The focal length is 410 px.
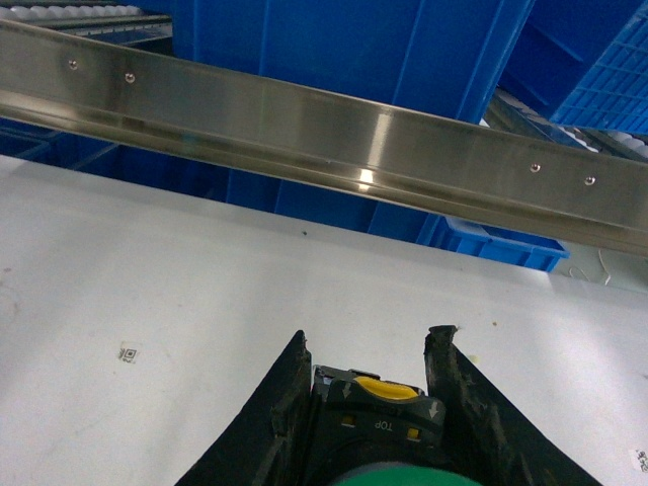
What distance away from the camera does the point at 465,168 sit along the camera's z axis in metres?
0.411

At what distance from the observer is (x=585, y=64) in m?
0.520

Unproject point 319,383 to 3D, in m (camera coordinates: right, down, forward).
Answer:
(-0.002, 0.028, 0.086)

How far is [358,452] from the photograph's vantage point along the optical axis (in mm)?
77

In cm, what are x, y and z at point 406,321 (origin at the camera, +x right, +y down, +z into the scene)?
(8.1, 7.6, 43.1)

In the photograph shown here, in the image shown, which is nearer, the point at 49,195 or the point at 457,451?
the point at 457,451

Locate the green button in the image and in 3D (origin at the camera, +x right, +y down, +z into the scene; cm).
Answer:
[380, 410], at (1.0, 3.2, 8.1)

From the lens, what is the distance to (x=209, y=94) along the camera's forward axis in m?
0.394

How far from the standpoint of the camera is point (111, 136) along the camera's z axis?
0.435m

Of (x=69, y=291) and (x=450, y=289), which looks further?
(x=450, y=289)

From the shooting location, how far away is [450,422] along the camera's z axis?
79mm

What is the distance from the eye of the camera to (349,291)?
44.7cm

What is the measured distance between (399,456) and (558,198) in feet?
1.388

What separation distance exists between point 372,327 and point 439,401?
1.111 ft

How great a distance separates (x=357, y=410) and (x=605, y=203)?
1.478 ft

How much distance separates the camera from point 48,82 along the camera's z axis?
40.9cm

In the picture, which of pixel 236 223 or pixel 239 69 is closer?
pixel 239 69

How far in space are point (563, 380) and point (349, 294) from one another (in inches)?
9.40
